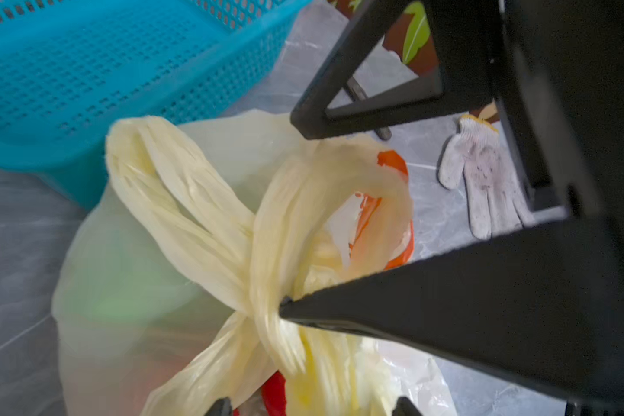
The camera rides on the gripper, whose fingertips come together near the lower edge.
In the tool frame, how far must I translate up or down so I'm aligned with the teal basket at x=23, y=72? Up: 10.5 cm.
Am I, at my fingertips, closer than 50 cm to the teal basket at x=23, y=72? Yes.
